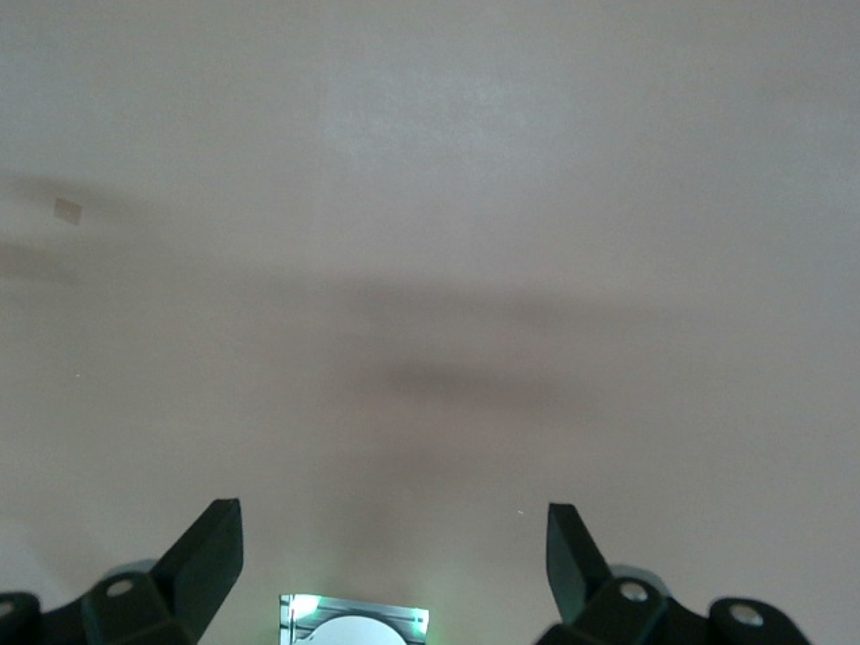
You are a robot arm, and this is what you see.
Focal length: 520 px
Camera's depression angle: 75 deg
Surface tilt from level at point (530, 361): 0 deg
